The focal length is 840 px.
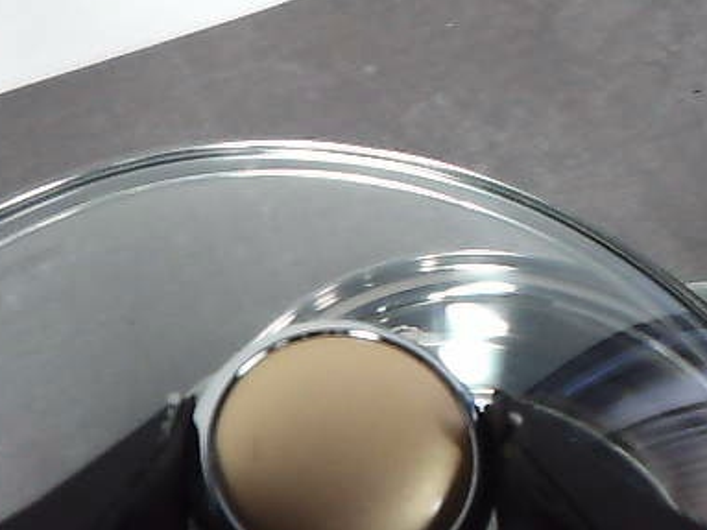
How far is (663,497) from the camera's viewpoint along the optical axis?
0.166 m

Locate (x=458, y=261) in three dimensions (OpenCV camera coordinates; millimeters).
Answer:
(25, -1, 196)

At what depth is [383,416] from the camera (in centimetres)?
11.4

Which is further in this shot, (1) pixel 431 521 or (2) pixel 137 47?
(2) pixel 137 47

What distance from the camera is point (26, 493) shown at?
158mm

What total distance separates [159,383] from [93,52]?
2.092ft

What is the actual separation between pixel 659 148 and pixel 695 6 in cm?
20.1

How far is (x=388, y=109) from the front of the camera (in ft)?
2.246

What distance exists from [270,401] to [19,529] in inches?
1.45

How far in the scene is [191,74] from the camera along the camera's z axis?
2.418 feet

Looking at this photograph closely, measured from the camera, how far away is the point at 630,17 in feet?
2.451

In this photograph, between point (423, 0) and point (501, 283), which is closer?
point (501, 283)

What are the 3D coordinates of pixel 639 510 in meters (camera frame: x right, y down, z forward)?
(0.031, 0.027, 0.093)

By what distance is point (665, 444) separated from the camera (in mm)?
173

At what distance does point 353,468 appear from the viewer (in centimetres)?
10.9

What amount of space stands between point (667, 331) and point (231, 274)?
98 millimetres

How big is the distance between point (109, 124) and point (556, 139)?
0.363 m

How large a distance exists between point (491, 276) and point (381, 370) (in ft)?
0.266

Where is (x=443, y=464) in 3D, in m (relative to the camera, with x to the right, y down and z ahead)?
(0.012, 0.026, 0.111)

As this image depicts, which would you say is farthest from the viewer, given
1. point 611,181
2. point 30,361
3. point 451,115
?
point 451,115

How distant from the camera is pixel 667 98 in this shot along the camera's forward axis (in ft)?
2.195

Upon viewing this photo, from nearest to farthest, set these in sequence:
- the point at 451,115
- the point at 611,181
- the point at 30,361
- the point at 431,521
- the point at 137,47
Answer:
the point at 431,521 → the point at 30,361 → the point at 611,181 → the point at 451,115 → the point at 137,47

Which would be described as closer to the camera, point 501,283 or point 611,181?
point 501,283
